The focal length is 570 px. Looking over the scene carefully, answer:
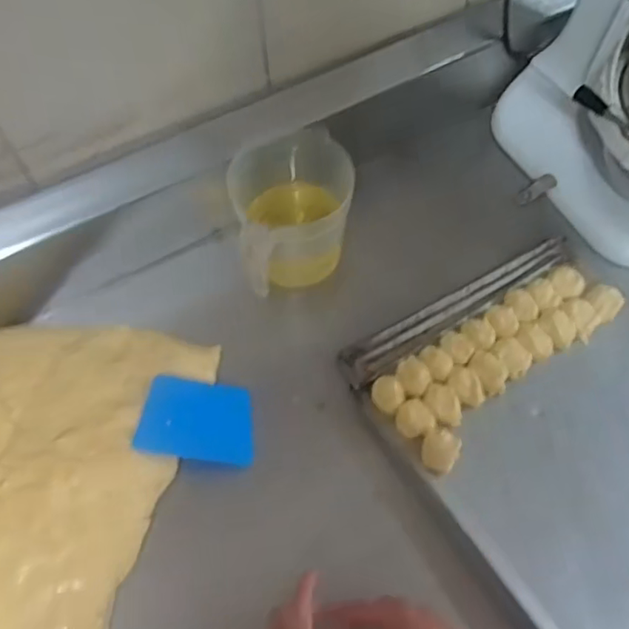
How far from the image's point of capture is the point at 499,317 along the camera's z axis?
0.661 metres

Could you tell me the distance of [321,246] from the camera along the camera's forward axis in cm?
69.8

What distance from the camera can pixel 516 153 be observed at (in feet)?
2.803

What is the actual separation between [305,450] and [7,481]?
1.003 ft

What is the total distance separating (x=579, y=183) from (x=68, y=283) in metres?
0.725

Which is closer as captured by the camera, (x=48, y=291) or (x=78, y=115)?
(x=78, y=115)

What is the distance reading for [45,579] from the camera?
0.540 m

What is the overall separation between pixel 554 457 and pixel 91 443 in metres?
0.486

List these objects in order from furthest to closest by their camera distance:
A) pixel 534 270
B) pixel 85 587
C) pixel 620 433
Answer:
pixel 534 270, pixel 620 433, pixel 85 587

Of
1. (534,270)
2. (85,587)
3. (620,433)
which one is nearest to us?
(85,587)

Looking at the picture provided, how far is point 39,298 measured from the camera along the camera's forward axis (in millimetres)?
745

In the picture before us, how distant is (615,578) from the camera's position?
0.550 meters

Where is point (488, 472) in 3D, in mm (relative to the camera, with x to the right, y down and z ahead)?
(179, 162, 587)

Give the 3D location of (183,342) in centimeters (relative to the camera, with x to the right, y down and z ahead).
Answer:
(-15.8, 3.4, 68.4)

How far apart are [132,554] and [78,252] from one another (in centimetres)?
38.5

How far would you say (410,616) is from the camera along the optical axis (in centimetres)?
45.0

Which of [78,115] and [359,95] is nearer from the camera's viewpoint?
[78,115]

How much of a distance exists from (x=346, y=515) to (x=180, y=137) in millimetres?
476

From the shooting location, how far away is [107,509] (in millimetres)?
574

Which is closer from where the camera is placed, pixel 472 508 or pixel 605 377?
pixel 472 508

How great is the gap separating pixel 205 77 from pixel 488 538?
575mm

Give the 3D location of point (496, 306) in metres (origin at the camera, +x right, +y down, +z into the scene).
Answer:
(0.215, -0.009, 0.672)

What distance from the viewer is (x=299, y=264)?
70.3cm
